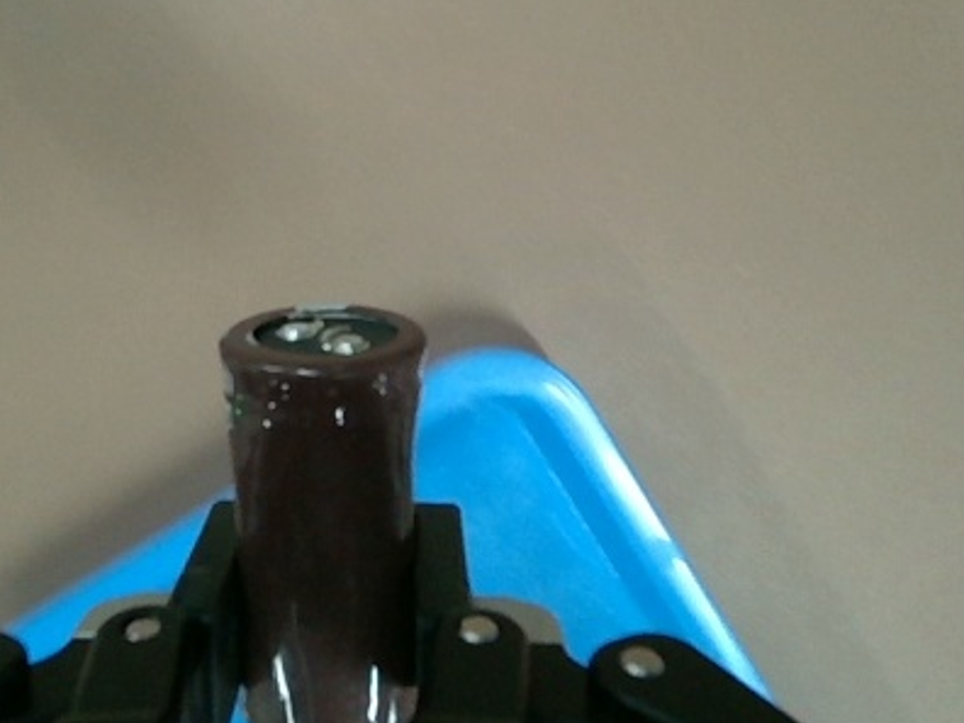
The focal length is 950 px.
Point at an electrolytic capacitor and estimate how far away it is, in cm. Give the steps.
Position in the image: (324, 529)
Edge pixels: (237, 534), (415, 534)
Size in the image = 415 − 237 = 178 px
True size ≈ 2.6 cm
Depth = focal length × true size / size in the image = 950 × 2.6 / 178 = 13.9 cm
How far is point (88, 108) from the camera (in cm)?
33.4
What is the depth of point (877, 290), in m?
0.35
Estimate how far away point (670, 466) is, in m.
0.35
